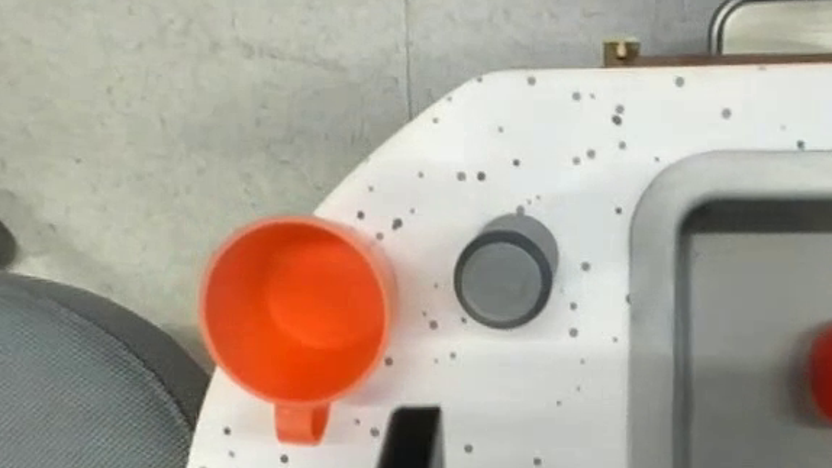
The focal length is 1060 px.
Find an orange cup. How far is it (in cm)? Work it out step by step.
Position in the image: (296, 306)
Opposite edges: (217, 254), (366, 377)
Apparent span = √((366 - 217)² + (377 - 254)²) = 193 px
Actual span ≈ 5.9 cm
Distance from the camera = focal length · actual span / apparent span = 1060 · 5.9 / 193 = 32.4 cm
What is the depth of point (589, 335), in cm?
33.9
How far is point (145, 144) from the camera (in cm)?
87.8
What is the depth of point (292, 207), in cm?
87.5
